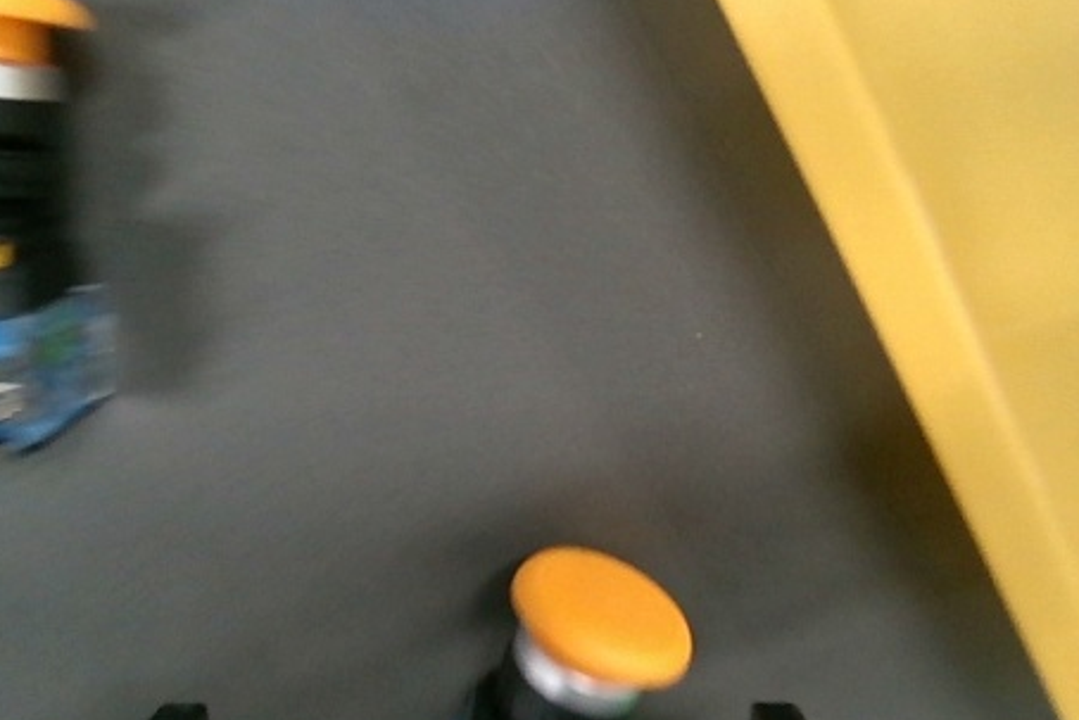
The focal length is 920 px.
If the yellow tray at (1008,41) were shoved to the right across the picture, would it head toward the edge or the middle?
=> the edge
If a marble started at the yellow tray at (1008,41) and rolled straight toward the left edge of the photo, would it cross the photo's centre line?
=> yes
